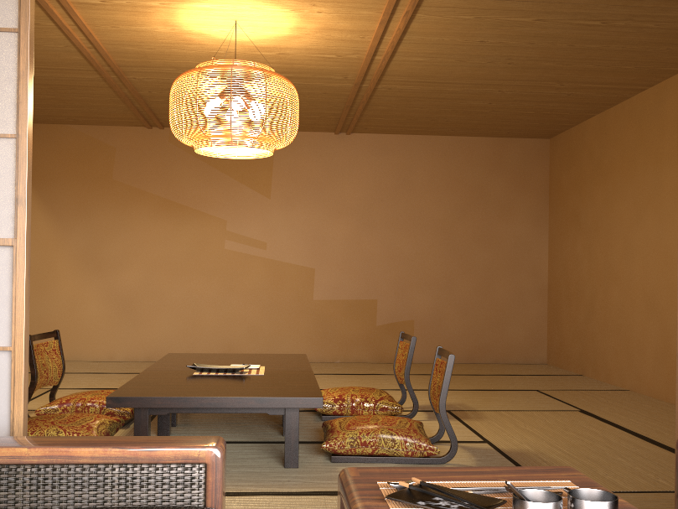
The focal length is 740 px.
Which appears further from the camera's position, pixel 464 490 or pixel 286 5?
pixel 286 5

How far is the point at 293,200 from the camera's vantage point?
317 inches

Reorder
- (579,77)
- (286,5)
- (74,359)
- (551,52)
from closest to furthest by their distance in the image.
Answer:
(286,5)
(551,52)
(579,77)
(74,359)

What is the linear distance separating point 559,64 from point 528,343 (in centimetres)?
367

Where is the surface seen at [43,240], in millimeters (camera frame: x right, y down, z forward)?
(-3119, -149, 7822)

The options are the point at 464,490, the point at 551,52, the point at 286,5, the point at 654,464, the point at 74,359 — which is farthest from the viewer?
the point at 74,359

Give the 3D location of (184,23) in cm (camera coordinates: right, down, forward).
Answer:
(-97, -145, 470)

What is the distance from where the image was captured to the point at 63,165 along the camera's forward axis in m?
7.86

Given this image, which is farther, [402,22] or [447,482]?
[402,22]

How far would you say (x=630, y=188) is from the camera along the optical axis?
6.39 metres

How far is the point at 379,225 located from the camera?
26.7 ft

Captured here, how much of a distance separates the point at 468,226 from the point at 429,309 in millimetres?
1006

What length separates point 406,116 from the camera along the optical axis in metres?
7.26

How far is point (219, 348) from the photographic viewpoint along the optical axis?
794 centimetres

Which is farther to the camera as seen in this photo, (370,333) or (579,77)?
(370,333)

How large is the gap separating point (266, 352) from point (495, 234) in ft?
9.27

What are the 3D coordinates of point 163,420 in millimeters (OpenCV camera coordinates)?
(-994, 942, 4188)

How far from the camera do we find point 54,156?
786 centimetres

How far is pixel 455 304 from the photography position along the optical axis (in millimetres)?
8171

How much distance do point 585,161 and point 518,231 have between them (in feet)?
3.95

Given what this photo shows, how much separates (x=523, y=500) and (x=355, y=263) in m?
6.85

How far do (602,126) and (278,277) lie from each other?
3582 mm

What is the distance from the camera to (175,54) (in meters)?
5.37
